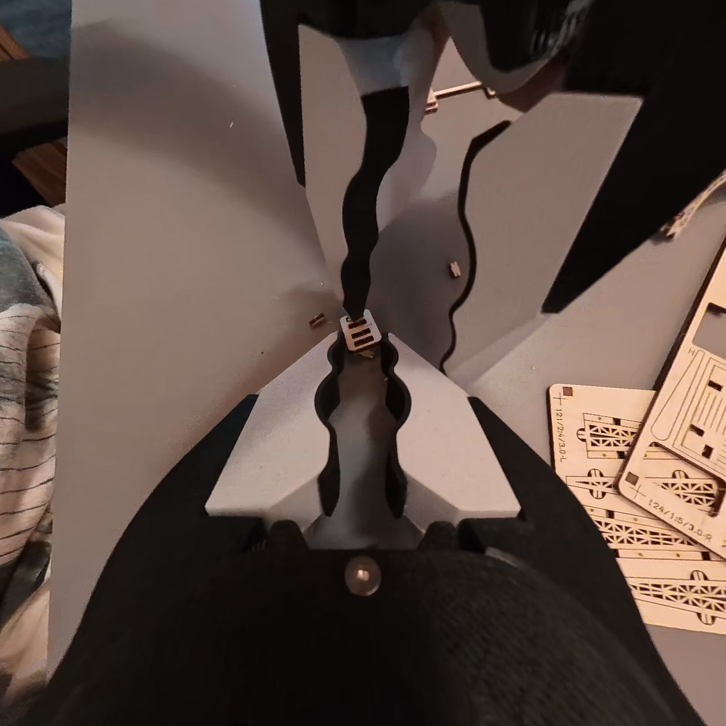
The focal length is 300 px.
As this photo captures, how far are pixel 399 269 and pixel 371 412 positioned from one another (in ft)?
0.260

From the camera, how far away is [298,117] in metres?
0.088

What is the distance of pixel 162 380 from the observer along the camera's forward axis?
157 millimetres

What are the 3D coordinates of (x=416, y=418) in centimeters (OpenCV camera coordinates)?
(1.5, 1.6, 8.5)

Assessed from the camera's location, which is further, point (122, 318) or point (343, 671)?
point (122, 318)

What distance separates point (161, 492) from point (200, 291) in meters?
0.134

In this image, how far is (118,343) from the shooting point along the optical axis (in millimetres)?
165

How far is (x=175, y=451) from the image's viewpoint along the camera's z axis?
0.481 ft

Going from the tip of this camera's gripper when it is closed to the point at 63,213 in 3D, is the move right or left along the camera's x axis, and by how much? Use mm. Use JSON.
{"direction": "left", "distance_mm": 251}

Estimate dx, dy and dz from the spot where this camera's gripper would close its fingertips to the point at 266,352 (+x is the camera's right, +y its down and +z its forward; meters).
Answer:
(-0.050, 0.009, 0.005)

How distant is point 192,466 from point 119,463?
110 millimetres

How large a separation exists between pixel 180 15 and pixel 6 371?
0.294m

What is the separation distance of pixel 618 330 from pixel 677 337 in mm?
26

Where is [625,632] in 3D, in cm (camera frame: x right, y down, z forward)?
(4.0, 4.1, 4.7)

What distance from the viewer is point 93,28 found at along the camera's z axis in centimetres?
24.4

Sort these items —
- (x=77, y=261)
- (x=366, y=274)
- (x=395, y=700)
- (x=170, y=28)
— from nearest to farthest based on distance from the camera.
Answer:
(x=395, y=700), (x=366, y=274), (x=77, y=261), (x=170, y=28)

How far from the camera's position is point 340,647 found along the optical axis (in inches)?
1.66

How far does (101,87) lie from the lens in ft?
0.735

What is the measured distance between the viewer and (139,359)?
0.530 feet

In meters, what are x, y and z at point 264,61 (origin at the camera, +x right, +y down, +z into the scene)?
(-0.071, -0.217, 0.220)

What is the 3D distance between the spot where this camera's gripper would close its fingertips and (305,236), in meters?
0.071

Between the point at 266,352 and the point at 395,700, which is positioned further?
the point at 266,352

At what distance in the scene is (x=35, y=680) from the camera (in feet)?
0.585

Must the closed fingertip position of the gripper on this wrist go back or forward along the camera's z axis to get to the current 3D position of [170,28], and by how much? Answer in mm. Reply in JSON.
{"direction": "forward", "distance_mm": 84}

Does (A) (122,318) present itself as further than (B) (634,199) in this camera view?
Yes

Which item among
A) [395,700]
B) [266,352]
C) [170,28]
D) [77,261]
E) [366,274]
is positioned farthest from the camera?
[170,28]

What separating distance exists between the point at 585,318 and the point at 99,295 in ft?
0.863
